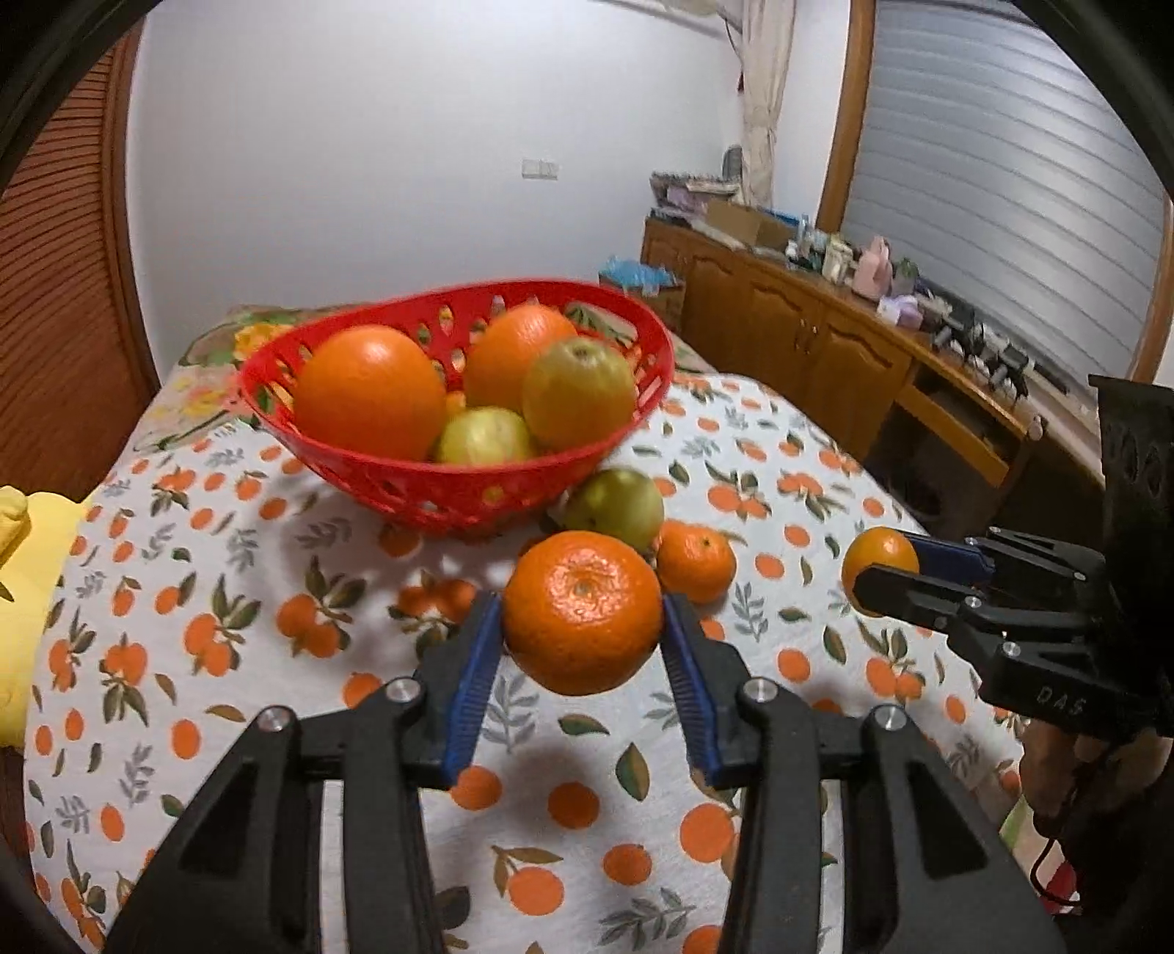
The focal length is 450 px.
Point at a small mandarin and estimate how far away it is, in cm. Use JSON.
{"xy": [695, 561], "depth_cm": 21.9}
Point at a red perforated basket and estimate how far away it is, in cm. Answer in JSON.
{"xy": [470, 491], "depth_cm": 17.1}
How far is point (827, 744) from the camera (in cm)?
6.5
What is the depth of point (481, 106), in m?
1.378
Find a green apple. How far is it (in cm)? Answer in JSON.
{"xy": [615, 508], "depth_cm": 22.1}
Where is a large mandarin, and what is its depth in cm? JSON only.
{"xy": [582, 612], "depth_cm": 10.8}
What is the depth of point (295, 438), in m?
0.141
